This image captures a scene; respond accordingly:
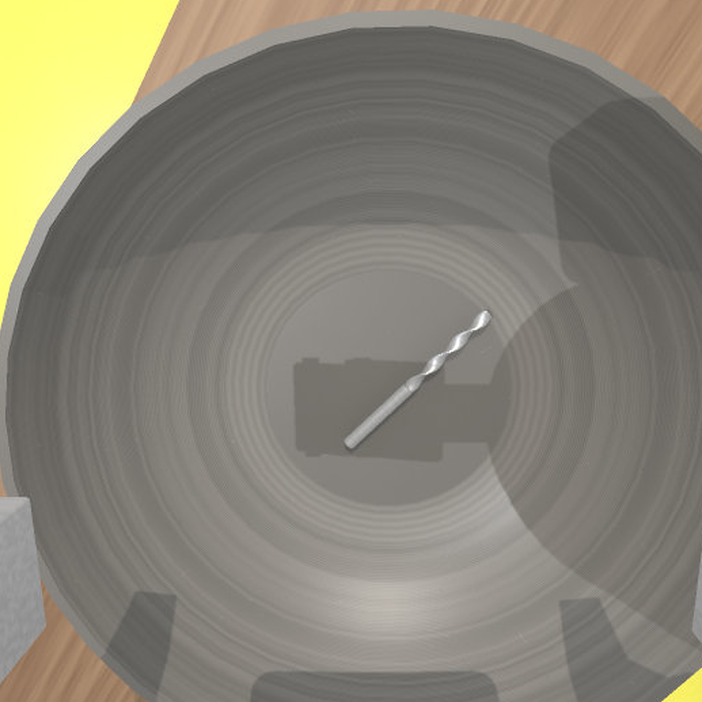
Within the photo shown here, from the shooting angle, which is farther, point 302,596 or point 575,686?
point 302,596

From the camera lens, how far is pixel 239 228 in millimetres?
166

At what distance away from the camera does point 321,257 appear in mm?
178

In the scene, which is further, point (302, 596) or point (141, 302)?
point (302, 596)

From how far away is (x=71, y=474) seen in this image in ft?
0.521

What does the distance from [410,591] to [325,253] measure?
11.2 cm

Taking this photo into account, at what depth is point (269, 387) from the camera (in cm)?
18.9

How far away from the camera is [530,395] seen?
0.604ft

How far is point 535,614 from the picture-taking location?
0.177m

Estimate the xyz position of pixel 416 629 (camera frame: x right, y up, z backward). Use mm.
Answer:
(21, -88, -185)

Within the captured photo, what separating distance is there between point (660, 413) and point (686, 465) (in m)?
0.015

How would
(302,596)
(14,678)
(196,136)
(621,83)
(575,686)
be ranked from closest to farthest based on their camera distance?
(621,83) < (196,136) < (575,686) < (302,596) < (14,678)

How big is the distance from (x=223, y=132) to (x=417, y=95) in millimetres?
47

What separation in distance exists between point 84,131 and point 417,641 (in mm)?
188

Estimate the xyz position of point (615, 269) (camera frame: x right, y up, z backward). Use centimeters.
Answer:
(7.1, 2.2, -15.8)

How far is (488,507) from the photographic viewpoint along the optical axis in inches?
7.56

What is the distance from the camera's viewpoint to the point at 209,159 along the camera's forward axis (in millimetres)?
147
